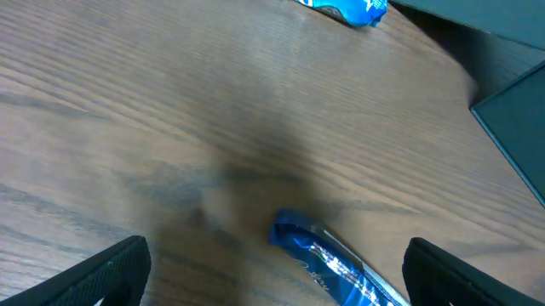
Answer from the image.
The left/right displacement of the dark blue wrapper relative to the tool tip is 45 mm right.
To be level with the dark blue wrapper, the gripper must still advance 58 mm.
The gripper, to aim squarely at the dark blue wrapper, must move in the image down.
